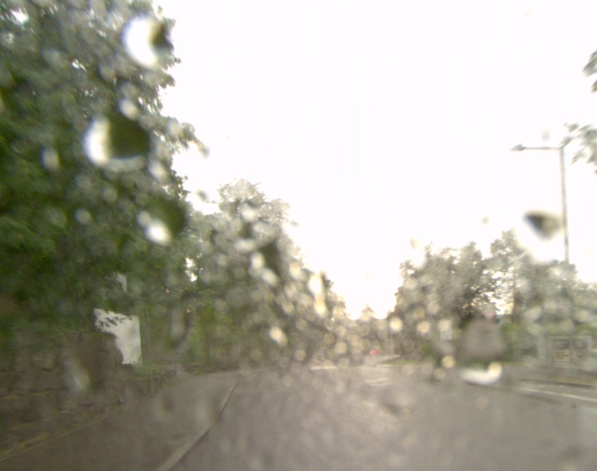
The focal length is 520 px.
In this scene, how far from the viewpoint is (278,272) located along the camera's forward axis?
250 ft

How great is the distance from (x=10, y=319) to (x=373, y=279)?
41247 mm

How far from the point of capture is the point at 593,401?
10.3 meters

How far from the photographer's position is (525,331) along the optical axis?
94.0 feet

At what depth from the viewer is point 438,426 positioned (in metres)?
8.73

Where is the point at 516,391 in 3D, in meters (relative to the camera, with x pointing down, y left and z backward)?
(4.21, -6.05, -13.23)

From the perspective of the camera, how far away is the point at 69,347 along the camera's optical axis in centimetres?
1134

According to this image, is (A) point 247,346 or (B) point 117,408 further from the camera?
(A) point 247,346

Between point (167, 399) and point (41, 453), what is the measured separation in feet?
26.6

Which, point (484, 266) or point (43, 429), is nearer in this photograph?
point (43, 429)

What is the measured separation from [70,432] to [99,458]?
2.54 meters

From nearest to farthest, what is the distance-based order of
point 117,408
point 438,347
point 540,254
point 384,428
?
point 384,428
point 117,408
point 438,347
point 540,254

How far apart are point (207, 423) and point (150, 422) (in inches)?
51.3

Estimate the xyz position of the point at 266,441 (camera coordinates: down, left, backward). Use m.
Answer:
(3.52, 0.53, -8.48)

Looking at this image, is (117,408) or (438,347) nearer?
(117,408)

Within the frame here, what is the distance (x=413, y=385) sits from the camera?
658 inches

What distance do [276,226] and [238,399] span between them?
6503 centimetres

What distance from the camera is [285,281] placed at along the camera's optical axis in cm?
7611

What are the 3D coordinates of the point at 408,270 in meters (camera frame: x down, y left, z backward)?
(5.16, -16.27, -74.53)

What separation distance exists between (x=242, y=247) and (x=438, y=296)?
28.1 m

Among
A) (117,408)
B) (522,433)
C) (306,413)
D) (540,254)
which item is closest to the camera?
(522,433)

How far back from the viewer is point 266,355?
59297mm

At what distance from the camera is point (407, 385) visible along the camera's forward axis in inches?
668
